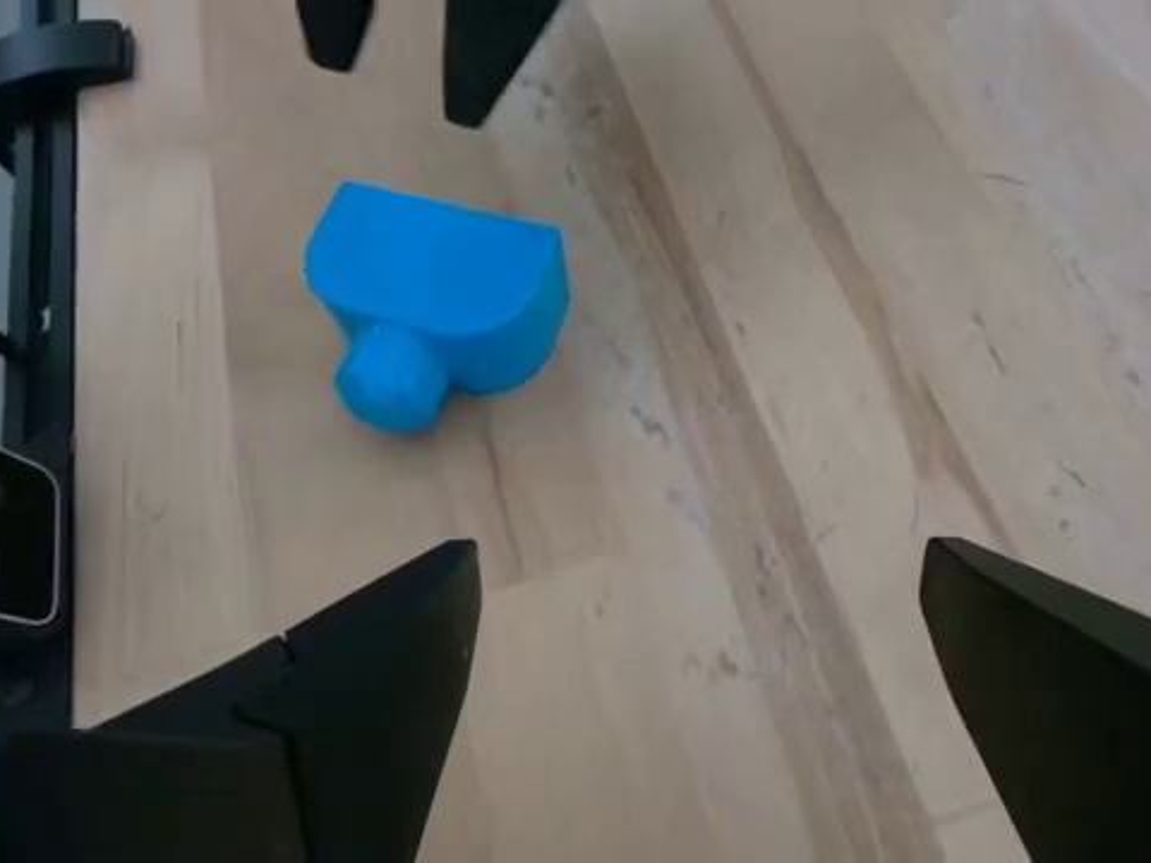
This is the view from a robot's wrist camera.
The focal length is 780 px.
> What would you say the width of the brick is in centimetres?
~6.2 centimeters
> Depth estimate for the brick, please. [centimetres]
~19.4 centimeters
